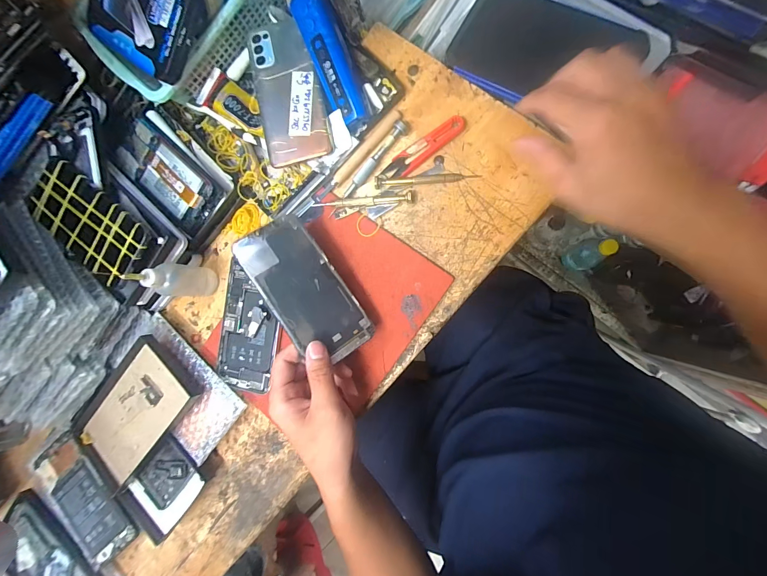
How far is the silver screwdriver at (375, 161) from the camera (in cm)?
36.3
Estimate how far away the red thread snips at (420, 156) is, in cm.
35.7
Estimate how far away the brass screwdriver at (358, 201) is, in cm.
36.6
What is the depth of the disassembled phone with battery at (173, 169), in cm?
40.7
